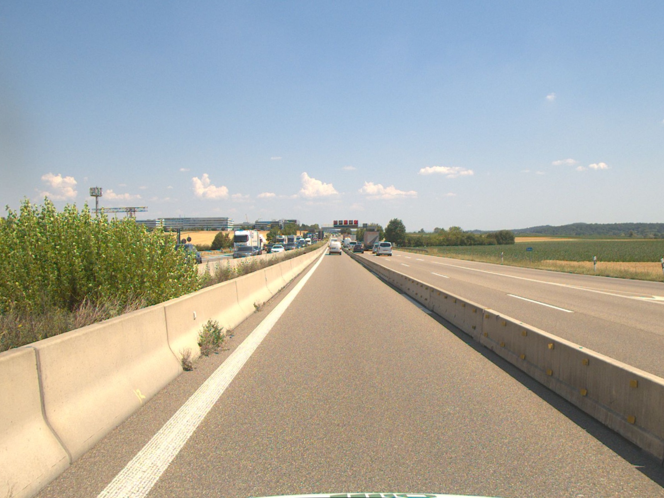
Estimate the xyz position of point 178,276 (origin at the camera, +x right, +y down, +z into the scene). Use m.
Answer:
(-2.18, 0.37, 9.56)

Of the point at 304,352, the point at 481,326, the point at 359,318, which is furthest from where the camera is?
the point at 359,318

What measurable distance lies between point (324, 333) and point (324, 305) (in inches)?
223

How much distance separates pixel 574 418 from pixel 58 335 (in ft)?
15.4

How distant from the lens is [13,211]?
9428mm

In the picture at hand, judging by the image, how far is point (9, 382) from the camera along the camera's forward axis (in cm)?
415

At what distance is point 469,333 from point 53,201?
7.13 metres

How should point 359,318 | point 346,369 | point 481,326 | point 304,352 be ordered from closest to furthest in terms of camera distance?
point 346,369 → point 304,352 → point 481,326 → point 359,318

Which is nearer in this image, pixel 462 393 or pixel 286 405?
pixel 286 405

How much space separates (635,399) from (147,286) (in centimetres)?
623

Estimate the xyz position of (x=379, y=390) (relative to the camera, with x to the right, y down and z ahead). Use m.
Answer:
(0.52, 1.46, 7.27)

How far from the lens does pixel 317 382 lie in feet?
25.0

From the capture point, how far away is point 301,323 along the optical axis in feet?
44.5

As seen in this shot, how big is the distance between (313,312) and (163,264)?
6111mm

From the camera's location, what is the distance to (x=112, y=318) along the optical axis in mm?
6650

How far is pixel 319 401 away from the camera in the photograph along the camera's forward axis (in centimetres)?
670

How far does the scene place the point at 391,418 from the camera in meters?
6.11

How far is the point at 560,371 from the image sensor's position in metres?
7.23

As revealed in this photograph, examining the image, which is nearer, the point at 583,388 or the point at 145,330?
the point at 583,388

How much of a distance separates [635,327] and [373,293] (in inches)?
404

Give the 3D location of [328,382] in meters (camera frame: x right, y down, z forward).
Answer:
(-0.04, 1.43, 7.53)

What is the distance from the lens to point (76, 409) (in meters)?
5.14

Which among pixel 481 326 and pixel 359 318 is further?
pixel 359 318
